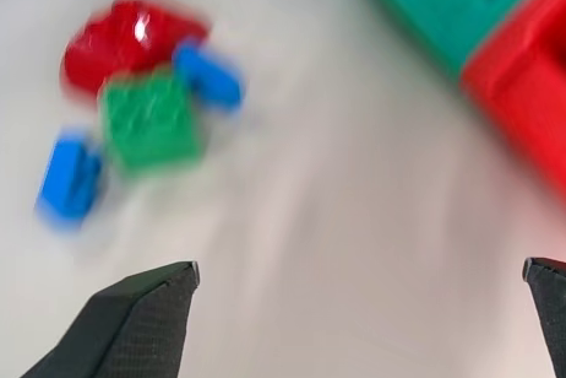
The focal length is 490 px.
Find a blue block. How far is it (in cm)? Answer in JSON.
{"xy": [213, 80], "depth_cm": 19.4}
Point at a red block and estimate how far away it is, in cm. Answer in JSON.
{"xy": [134, 37], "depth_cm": 19.2}
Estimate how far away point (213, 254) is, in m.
0.187
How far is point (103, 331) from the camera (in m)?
0.067
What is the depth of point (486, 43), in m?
0.179
